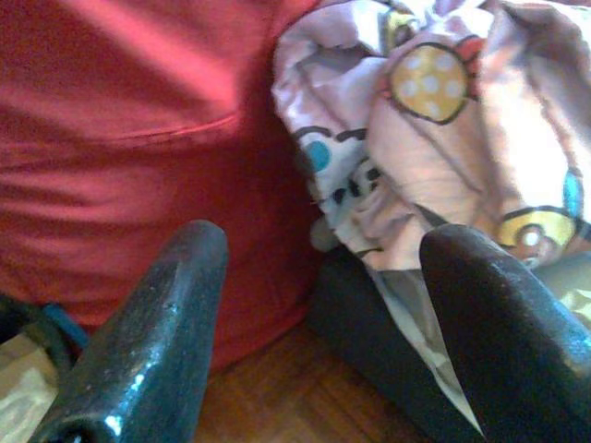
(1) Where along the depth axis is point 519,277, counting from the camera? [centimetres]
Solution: Maybe 7.0 centimetres.
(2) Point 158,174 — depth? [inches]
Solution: It's 13.0 inches away.
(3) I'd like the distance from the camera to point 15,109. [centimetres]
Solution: The depth is 22.1 centimetres.
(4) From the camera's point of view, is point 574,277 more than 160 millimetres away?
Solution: yep
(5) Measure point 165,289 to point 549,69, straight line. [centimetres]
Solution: Straight line: 30.8 centimetres.
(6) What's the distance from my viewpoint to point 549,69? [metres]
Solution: The camera is 0.262 metres from point 549,69.
